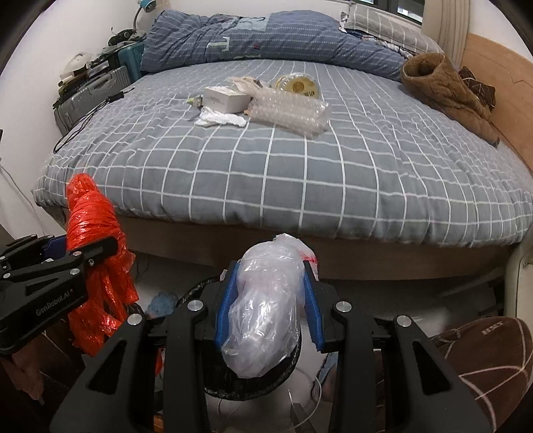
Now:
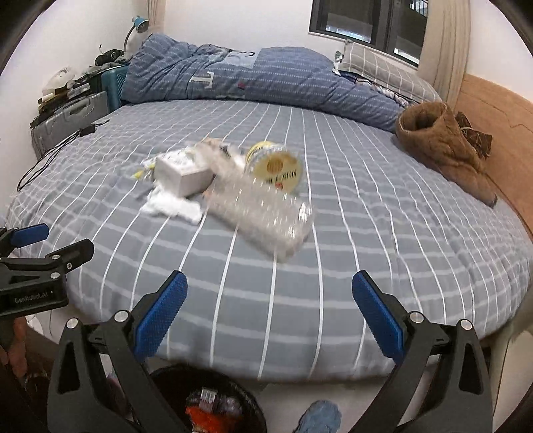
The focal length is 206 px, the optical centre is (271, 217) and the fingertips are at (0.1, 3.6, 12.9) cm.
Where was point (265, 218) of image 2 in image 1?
[295, 115]
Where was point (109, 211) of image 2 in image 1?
[166, 130]
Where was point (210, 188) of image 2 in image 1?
[249, 107]
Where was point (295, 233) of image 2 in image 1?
[318, 123]
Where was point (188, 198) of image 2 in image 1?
[233, 113]
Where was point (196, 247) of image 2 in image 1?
[245, 136]
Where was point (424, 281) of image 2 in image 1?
[424, 168]
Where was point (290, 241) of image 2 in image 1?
[315, 127]
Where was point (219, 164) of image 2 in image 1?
[255, 89]
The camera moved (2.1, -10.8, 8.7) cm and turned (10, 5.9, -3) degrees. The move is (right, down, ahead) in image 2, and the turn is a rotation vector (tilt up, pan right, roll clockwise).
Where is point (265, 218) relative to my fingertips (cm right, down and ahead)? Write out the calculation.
Same point in image 1: (295, 115)
Lens distortion: too large to triangulate
Depth ≈ 22.4 cm
Right of the camera = (x - centre x) * depth / focal length = (265 - 271) * 22.4 / 206 = -0.7 cm
Down from the camera = (y - centre y) * depth / focal length = (218 - 217) * 22.4 / 206 = 0.1 cm
From the fingertips = (right, down, depth) - fingertips = (-0.7, 0.1, 22.4) - (0.1, 3.6, 12.9) = (-0.8, -3.5, 9.5) cm
If I closed now, would that point be between the fingertips? no
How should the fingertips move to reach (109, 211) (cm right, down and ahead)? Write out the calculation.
Same point in image 1: (166, 130)
Lens distortion: too large to triangulate
Depth ≈ 23.8 cm
Right of the camera ≈ -24.2 cm
Down from the camera ≈ -0.9 cm
From the fingertips = (right, down, depth) - fingertips = (-24.2, -0.9, 23.8) - (0.1, 3.6, 12.9) = (-24.3, -4.5, 10.9) cm
If I closed now, would that point be between the fingertips? no
